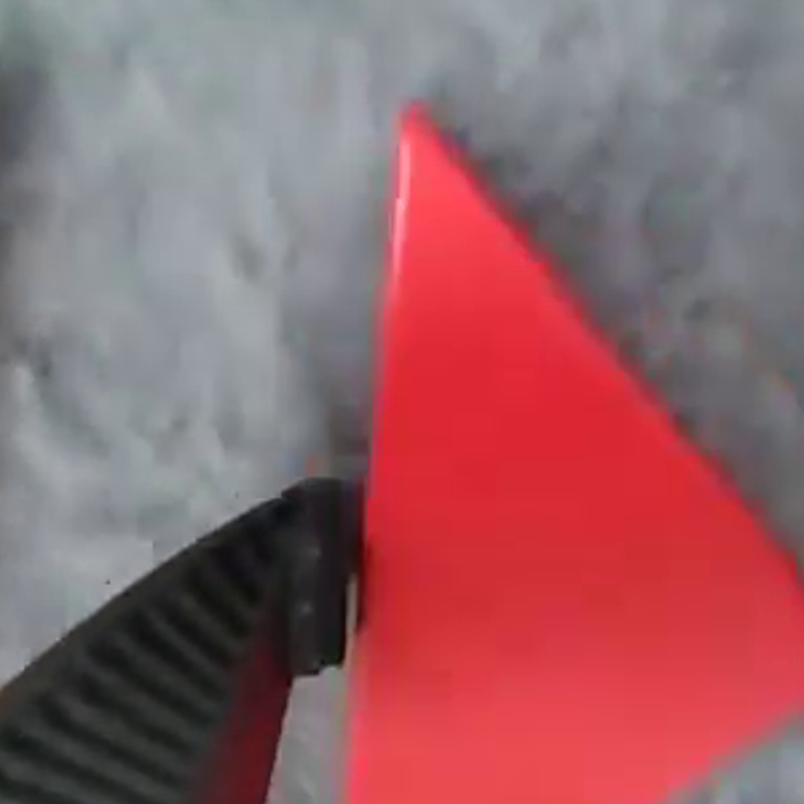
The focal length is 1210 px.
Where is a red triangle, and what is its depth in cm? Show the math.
Pixel: (585, 623)
Edge pixels: (369, 539), (796, 577)
Size in the image = sqrt((796 - 369)**2 + (577 - 539)**2) = 429 px
Real size ~ 4.2 cm
Distance from the camera = focal length * real size / size in the image = 1210 * 4.2 / 429 = 11.8 cm
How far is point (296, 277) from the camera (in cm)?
11.8
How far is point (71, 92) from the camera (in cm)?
11.3
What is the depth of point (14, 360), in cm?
12.1
